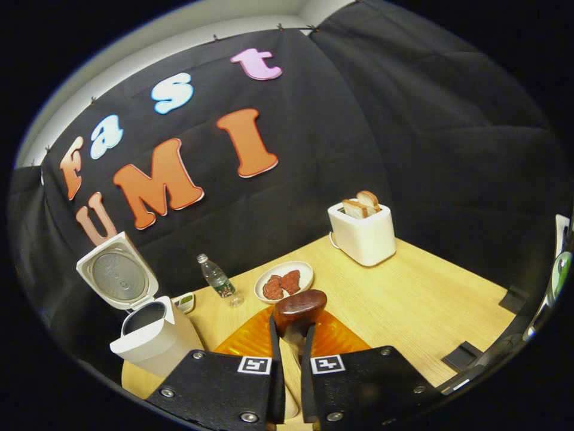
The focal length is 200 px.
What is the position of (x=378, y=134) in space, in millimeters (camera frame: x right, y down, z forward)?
(410, -418, 727)

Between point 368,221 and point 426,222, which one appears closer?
point 368,221

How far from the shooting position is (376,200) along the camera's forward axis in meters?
0.47

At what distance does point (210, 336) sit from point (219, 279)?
22.2cm

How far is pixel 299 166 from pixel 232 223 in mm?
368

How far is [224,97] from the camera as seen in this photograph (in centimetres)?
61.0

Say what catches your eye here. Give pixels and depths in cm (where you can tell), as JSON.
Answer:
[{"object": "white rice cooker", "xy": [155, 338], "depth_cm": 24.1}, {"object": "small dish", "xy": [184, 301], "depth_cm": 67.7}, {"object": "wooden table", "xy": [412, 299], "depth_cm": 32.7}, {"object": "white toaster", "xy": [362, 234], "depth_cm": 46.8}, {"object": "wooden spoon", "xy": [299, 311], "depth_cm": 9.3}, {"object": "plastic water bottle", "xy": [216, 280]}]

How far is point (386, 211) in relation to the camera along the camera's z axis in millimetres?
455

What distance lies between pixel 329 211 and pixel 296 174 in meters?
0.23

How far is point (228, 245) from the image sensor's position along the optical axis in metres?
0.76

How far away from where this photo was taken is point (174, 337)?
0.28 meters

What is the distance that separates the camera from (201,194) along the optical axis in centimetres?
69.0

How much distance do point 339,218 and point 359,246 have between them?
0.11 metres

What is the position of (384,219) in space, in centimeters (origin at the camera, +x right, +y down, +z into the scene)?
(25.1, 1.0, 45.2)

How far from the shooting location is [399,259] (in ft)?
1.56

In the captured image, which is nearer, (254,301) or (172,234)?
(254,301)

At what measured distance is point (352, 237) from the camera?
0.52 meters

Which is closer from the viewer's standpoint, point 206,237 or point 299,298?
point 299,298
